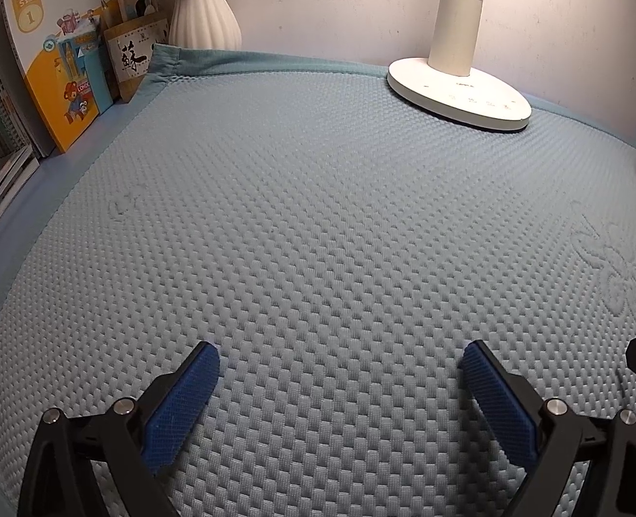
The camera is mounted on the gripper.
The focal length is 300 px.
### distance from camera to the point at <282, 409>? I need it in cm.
approx. 10.0 centimetres

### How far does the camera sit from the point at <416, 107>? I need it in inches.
approx. 9.1 inches

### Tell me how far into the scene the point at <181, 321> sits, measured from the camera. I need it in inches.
approx. 4.8 inches

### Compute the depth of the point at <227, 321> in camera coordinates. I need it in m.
approx. 0.122 metres

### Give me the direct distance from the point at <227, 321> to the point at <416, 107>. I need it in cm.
approx. 22.9 centimetres

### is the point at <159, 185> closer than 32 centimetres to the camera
yes

